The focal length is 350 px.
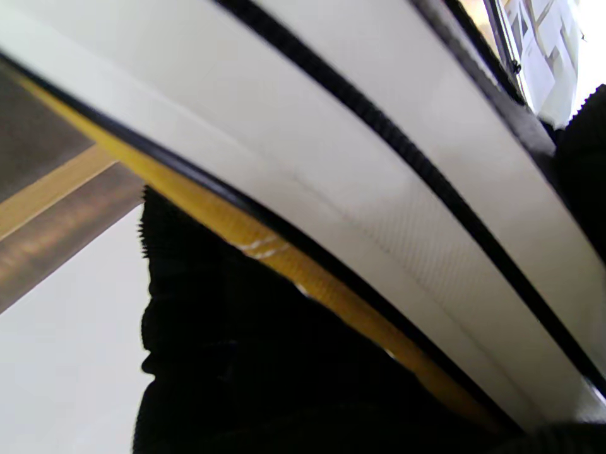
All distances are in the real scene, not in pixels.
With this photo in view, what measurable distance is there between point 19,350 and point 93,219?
0.153 m

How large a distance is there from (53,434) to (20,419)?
0.038 metres

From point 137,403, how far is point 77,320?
0.406 ft

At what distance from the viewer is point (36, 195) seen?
0.195m

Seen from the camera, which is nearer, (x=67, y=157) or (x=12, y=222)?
(x=12, y=222)

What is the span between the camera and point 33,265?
412 mm

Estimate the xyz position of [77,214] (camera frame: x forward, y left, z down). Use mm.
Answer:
(426, 253, -14)

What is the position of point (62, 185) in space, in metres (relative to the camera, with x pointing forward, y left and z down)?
(0.200, 0.127, -0.022)

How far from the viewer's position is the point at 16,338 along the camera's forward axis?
1.315 feet

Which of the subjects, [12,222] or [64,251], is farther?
[64,251]

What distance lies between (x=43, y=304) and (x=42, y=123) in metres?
0.198

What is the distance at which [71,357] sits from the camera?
16.72 inches

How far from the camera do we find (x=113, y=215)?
0.447m

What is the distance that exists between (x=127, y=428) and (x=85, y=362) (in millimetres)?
95

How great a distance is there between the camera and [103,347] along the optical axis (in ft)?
1.449

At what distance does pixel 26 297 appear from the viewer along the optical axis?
40.8cm

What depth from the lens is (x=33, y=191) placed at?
196 mm

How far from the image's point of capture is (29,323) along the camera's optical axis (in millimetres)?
408

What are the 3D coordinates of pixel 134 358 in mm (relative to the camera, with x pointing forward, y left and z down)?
(456, 206, 163)
